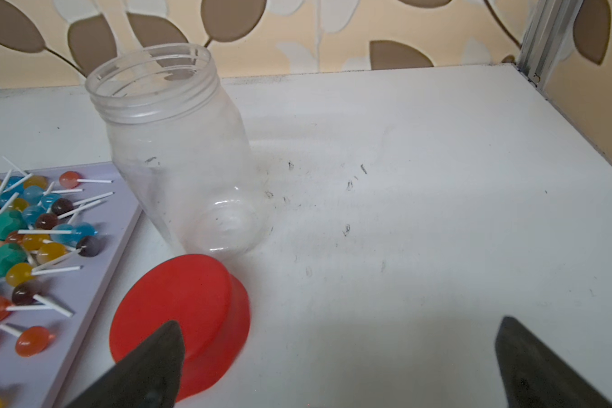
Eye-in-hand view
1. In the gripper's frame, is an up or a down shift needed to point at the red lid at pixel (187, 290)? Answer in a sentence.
For pointing at the red lid at pixel (187, 290), the required vertical shift in the gripper frame is down.
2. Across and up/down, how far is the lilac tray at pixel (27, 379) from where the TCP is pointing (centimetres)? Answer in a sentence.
To face the lilac tray head-on, the hand should translate 17.3 cm to the left and 9.0 cm down.
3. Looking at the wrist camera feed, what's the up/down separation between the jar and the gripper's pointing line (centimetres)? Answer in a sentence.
Aligning the fingers with the jar, as seen in the wrist camera, takes a vertical move of 2.0 cm up.
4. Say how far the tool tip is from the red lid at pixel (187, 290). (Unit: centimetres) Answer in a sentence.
The separation between the fingertips and the red lid measures 11.8 cm.
